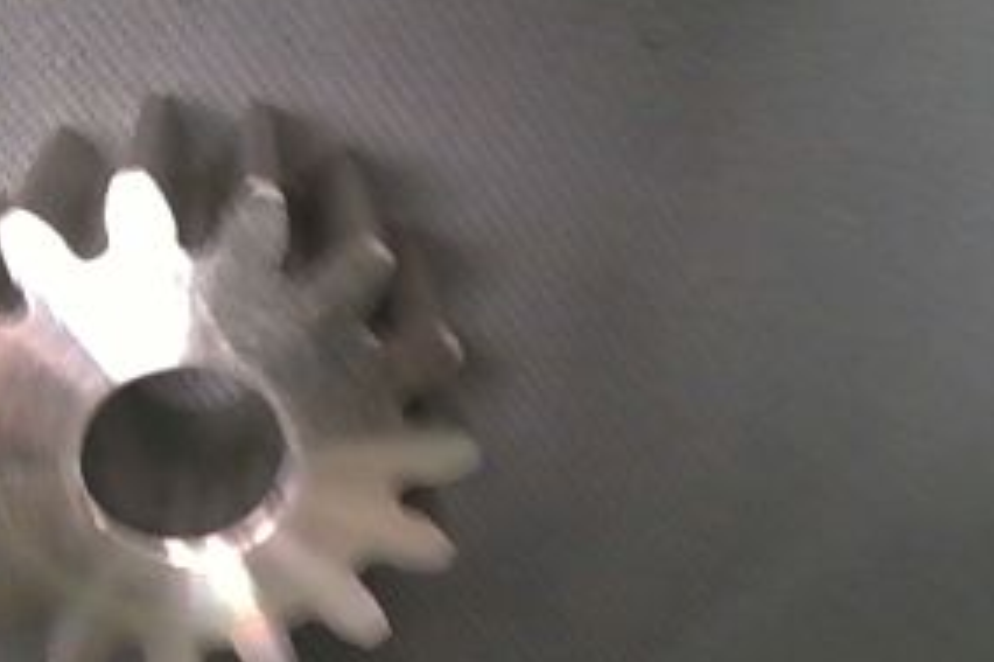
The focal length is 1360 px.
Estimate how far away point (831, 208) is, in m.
0.121
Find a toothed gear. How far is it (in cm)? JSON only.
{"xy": [8, 387], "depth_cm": 10.2}
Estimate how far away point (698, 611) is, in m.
0.138
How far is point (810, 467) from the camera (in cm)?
13.2
